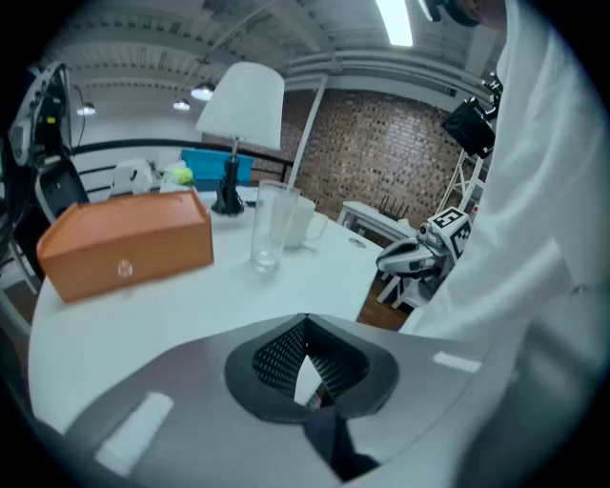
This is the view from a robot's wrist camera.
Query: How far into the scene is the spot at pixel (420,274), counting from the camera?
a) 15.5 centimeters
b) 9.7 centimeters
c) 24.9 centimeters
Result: c)
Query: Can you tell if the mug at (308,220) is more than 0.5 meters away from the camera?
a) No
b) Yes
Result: a)
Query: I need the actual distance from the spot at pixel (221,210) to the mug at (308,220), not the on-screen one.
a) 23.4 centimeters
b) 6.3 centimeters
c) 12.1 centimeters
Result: a)
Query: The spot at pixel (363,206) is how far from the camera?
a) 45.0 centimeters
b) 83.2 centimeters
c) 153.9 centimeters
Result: c)
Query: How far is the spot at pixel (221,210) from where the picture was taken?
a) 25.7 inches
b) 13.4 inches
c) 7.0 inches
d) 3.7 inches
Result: b)
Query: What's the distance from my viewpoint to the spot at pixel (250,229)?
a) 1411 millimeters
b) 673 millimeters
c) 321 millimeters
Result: c)
